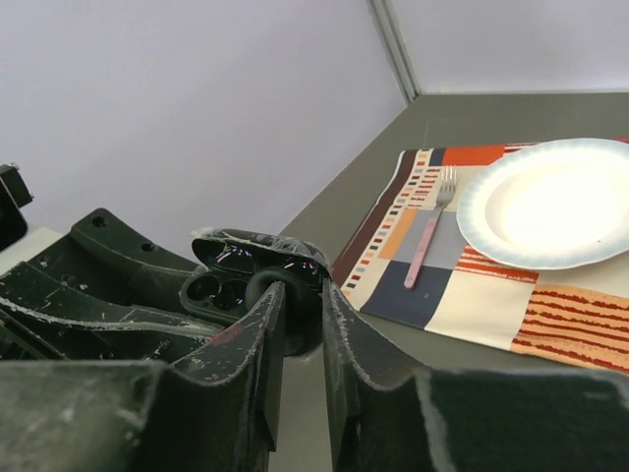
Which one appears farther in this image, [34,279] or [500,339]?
[500,339]

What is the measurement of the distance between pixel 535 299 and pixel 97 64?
628mm

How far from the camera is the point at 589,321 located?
0.36 metres

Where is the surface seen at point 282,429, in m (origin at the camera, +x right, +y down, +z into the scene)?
(-0.036, 0.217, 0.437)

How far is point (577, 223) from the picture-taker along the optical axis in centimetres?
41.8

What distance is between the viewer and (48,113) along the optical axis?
0.52 metres

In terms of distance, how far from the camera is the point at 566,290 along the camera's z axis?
0.38 metres

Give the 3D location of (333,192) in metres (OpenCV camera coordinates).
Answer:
(0.037, -0.089, 0.730)

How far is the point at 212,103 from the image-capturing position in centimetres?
63.7

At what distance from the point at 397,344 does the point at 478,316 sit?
0.09 m

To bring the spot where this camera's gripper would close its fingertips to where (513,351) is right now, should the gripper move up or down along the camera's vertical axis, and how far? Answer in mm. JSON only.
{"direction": "down", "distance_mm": 87}

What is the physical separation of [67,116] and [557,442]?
2.112 feet

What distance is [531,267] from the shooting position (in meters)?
0.38

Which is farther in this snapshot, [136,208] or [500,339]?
[136,208]

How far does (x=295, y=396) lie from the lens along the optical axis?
0.46m

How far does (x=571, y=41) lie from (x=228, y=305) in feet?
2.23

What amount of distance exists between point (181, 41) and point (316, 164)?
0.33 metres

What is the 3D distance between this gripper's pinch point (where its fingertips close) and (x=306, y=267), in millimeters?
9

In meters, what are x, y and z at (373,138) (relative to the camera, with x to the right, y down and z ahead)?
(0.131, -0.222, 0.848)

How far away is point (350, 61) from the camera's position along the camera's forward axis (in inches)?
30.17

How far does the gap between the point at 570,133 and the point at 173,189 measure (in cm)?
60.9

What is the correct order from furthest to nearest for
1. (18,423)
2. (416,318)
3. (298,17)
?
(298,17) → (416,318) → (18,423)

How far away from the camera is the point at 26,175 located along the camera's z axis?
52.0 cm

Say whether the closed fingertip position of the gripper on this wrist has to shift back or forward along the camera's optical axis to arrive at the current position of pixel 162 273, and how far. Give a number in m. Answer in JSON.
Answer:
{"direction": "forward", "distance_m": 0.049}

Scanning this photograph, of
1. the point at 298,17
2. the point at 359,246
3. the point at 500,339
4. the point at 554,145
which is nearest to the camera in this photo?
the point at 500,339

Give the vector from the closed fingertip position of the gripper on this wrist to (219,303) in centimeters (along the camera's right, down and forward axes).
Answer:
(-3.6, 0.7, 1.2)

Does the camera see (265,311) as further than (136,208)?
No
